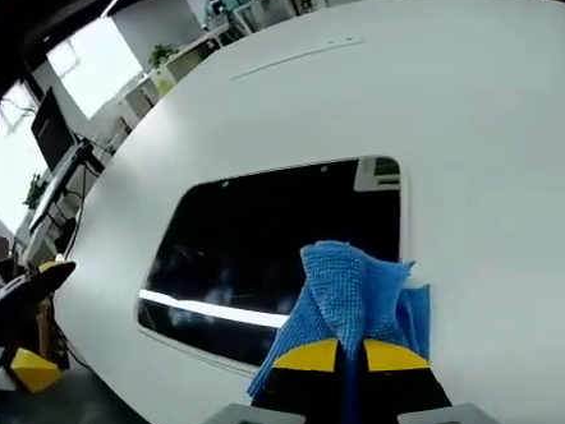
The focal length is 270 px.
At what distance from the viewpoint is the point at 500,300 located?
0.332 ft

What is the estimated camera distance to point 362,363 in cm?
8.8

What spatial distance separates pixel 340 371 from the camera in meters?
0.085

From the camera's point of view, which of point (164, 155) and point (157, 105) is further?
point (157, 105)

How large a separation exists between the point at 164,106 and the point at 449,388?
90.7 centimetres

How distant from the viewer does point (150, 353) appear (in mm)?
190

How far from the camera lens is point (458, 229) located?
137 mm

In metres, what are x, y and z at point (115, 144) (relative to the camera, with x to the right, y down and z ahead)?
(-2.934, -1.141, 3.904)

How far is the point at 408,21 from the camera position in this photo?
0.420 m

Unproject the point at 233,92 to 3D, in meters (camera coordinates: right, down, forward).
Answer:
(-0.103, -0.228, 0.480)

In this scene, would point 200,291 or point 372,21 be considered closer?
point 200,291

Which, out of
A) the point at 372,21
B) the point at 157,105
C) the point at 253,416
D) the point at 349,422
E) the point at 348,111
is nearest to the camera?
the point at 253,416

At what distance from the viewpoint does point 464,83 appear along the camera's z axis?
0.218 metres

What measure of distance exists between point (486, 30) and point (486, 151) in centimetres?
37.2

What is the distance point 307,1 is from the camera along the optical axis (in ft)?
6.313

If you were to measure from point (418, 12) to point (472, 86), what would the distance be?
434 millimetres

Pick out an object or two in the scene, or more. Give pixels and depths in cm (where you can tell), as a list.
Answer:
- blue cleaning cloth (347, 287): 11.0 cm
- mirror (257, 249)

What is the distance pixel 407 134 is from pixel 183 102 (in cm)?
61.0
